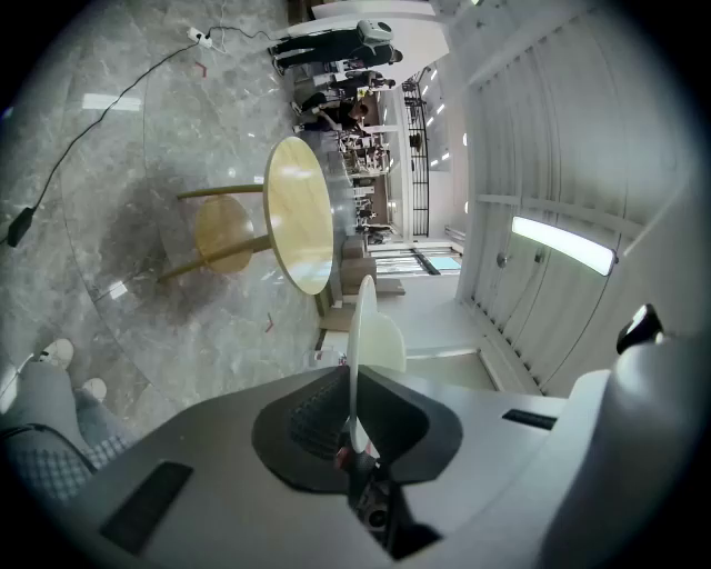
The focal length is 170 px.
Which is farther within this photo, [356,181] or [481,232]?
[356,181]

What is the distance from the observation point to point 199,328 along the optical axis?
689mm

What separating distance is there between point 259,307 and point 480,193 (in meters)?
3.19

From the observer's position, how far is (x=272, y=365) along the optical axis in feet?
4.33

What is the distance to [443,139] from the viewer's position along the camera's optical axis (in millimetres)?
4876

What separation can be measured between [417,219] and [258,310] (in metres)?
6.82

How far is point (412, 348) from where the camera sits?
219.6 cm

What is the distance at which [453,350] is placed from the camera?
2125 millimetres

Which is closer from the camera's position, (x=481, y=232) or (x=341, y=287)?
(x=481, y=232)

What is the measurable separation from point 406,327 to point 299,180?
253.1 centimetres

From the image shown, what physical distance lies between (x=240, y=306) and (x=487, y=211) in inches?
129.94

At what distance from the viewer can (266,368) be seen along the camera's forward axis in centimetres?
121.8

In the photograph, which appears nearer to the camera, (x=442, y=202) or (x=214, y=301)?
(x=214, y=301)

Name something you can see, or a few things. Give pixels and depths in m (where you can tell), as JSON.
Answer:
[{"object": "plate", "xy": [358, 353]}, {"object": "table", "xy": [300, 215], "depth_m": 0.493}]

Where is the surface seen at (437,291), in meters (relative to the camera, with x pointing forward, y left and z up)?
(3.252, -1.767, -0.137)

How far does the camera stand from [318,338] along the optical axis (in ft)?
8.37

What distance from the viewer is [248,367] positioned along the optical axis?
102.3 cm

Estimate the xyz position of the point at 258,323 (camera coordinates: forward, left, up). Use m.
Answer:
(1.202, 0.731, -0.305)
